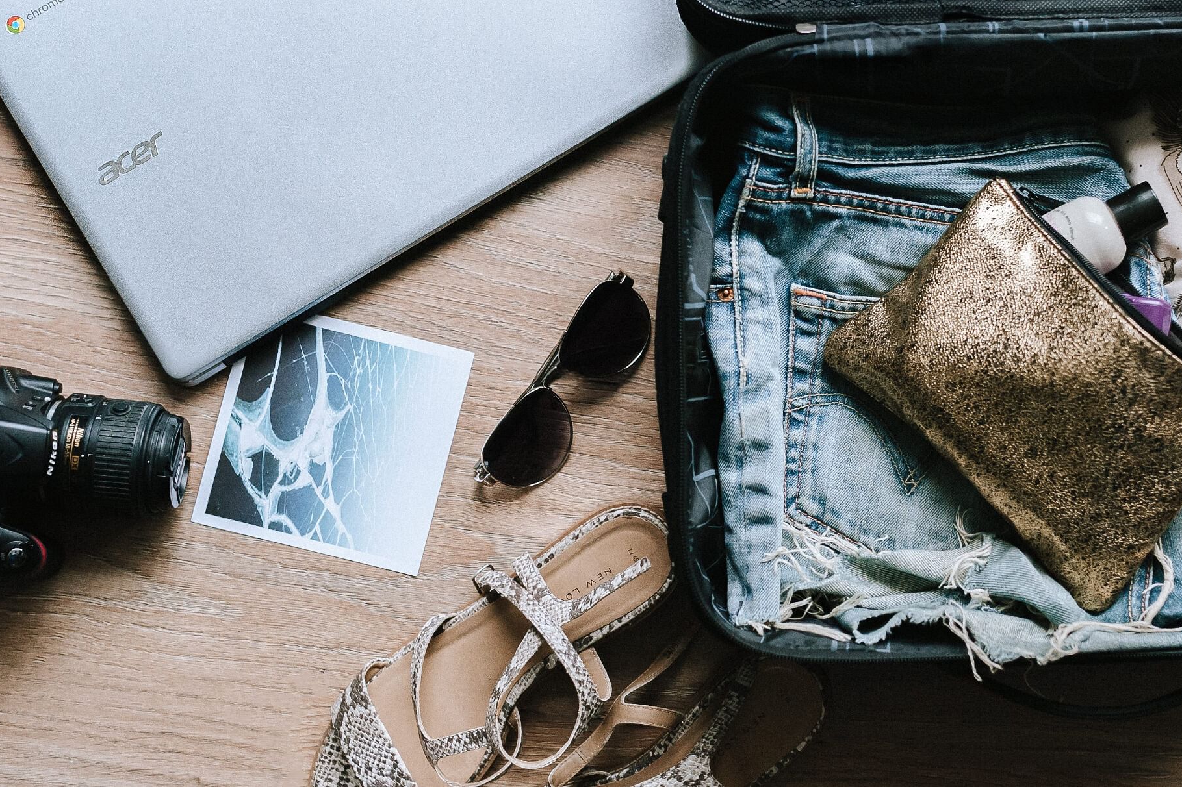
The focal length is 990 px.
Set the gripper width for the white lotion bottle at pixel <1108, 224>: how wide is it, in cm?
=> 3.8 centimetres, roughly.
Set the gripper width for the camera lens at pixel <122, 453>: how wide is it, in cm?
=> 6.1 centimetres, roughly.
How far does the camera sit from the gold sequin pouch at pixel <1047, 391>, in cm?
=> Roughly 49.1 centimetres.
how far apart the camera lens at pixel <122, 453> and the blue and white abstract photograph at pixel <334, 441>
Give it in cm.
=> The distance is about 11.3 centimetres.
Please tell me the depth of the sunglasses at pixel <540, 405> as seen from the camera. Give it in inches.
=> The camera is 22.7 inches from the sunglasses at pixel <540, 405>.
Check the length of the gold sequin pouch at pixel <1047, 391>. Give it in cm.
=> Approximately 18.0 centimetres.
